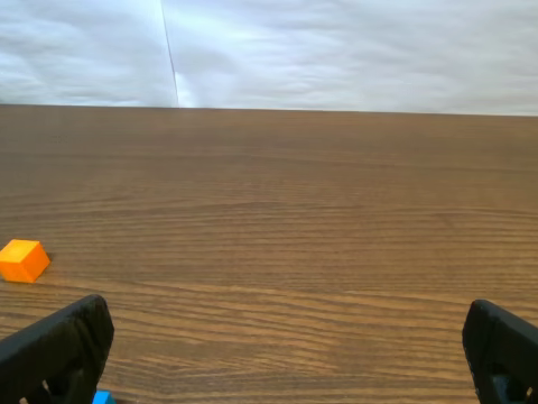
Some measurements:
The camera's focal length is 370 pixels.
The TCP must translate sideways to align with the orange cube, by 0.23 metres to the left.
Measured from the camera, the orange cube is 0.31 metres away.
